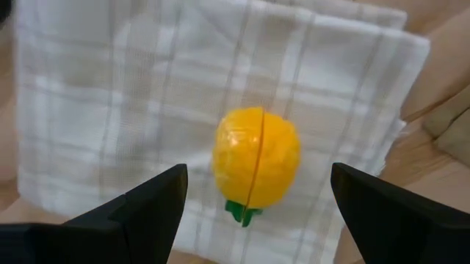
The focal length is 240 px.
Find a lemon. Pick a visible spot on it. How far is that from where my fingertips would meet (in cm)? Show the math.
Where the fingertips would meet: pixel (263, 173), depth ≈ 10.9 cm
Lemon: pixel (257, 149), depth ≈ 11.0 cm
Forward = object depth − fingertip depth = 11.0 − 10.9 = 0.1 cm
Right of the fingertips ≈ -0.2 cm
Down from the fingertips ≈ -1.1 cm
Total distance = √(forward² + right² + down²) = √(0.1² + (-0.2)² + (-1.1)²) = 1.1 cm
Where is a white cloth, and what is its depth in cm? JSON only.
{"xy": [139, 68], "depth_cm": 14.8}
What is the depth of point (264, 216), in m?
0.175
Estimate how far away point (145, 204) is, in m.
0.070
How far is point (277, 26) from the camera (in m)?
0.138
